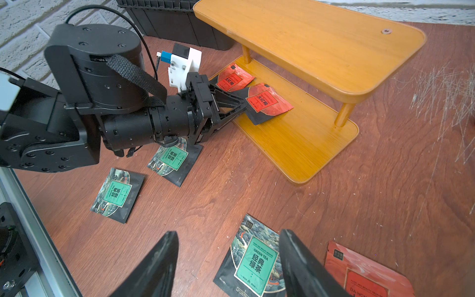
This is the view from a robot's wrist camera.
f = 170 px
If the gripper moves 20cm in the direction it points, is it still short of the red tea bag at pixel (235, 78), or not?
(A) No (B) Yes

(B)

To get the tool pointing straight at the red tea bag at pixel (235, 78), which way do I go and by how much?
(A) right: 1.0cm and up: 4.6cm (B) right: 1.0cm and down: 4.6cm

(A)

